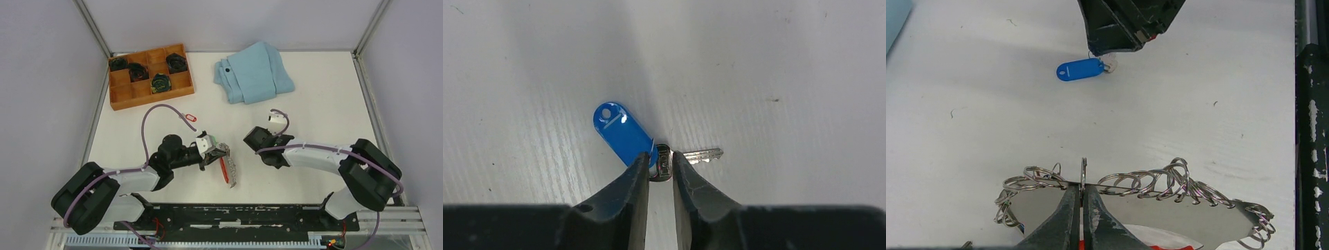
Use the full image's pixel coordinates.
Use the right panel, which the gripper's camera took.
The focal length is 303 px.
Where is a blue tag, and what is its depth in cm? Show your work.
Location: (1079, 69)
Edges: (1057, 74), (1104, 64)
Size in the image = √((1104 − 1057)² + (74 − 64)²) = 48 px
Actual size ≈ 4.8 cm
Distance from the camera = focal length × actual size / size in the image = 303 × 4.8 / 48 = 30.3 cm
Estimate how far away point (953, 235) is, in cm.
22.8
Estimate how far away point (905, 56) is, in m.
0.323
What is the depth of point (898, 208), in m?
0.240
